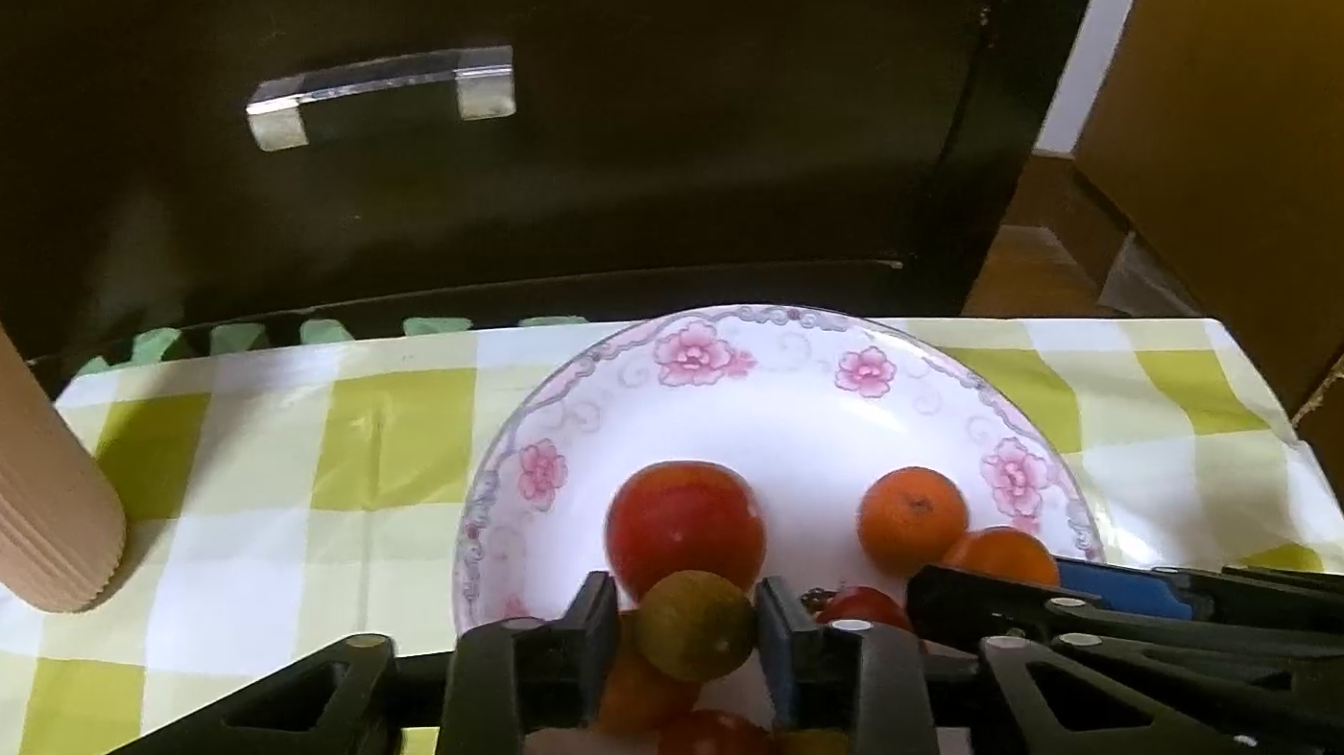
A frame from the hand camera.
> If this photo were rotated 90 degrees counterclockwise, would the metal handle seen at [381, 82] be below or above the red apple seen at [683, 523]?
(1) below
(2) above
1
> If you scatter-plot the objects' pixel coordinates on matplotlib's default y-up axes without inverting them, which of the metal handle seen at [381, 82] or the greenish-brown fruit seen at [698, 625] is plotted higher?
(1) the metal handle
(2) the greenish-brown fruit
2
> If tape were laid horizontally from the left edge of the picture, which would it reach using less tape, the greenish-brown fruit seen at [698, 625] or the metal handle seen at [381, 82]?
(1) the metal handle
(2) the greenish-brown fruit
1
